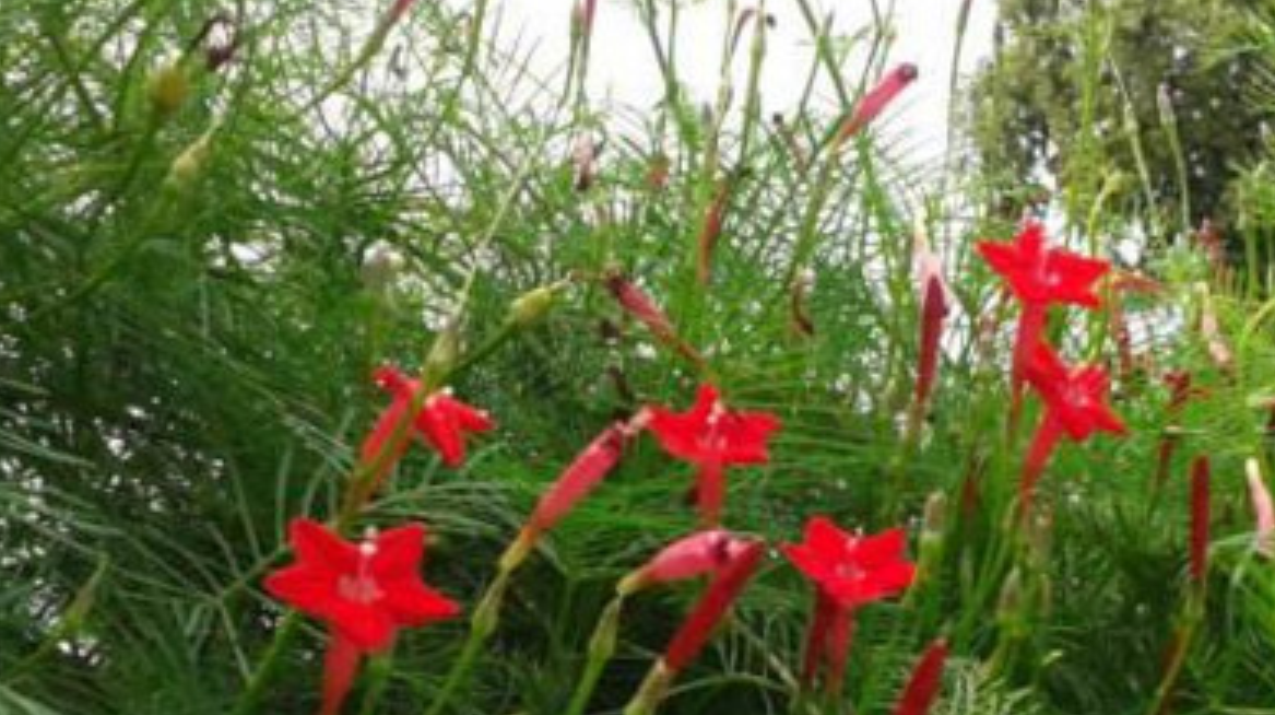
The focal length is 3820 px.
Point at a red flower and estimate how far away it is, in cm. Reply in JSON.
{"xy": [355, 598], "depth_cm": 48.0}
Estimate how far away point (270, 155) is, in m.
0.610
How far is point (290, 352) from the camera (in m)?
0.581
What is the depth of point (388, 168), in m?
0.643
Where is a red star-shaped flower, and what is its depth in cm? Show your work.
Position in the image: (712, 444)
Edge pixels: (650, 408), (758, 464)
Size in the image = √((758 - 650)² + (464 - 408)²) = 122 px
Real size ≈ 1.8 cm
Distance from the camera = focal length · real size / size in the image = 3820 · 1.8 / 122 = 56.4 cm
